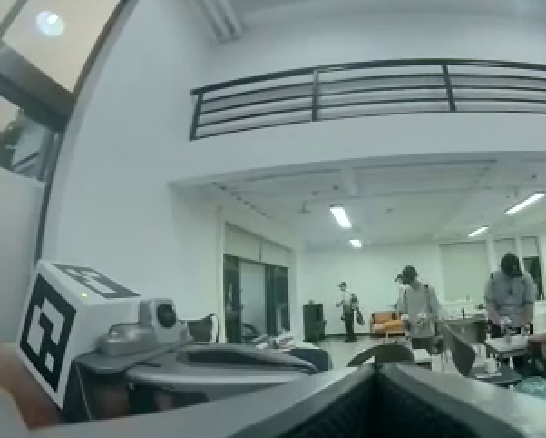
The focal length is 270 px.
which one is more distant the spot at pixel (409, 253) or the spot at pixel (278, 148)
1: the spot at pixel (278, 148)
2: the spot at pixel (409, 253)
2
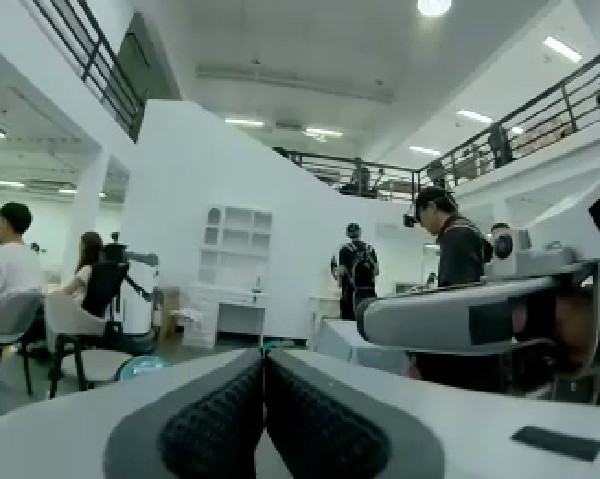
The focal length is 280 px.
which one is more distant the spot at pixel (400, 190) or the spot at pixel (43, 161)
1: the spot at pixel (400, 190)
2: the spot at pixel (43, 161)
1
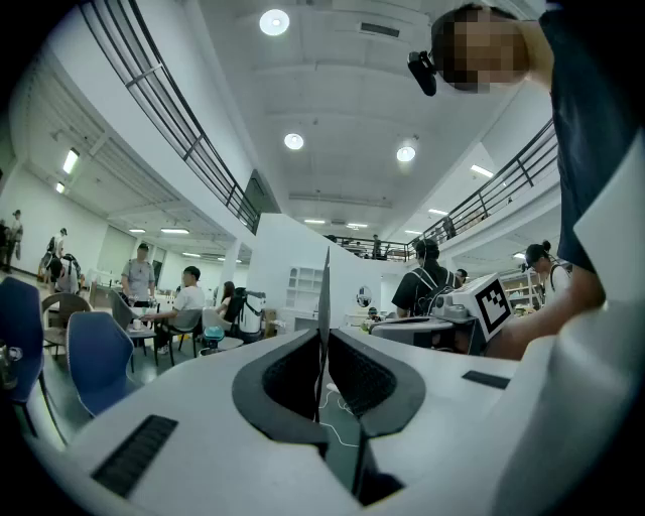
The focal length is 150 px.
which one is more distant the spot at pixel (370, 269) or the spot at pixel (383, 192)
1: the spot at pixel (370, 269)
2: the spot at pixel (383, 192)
2
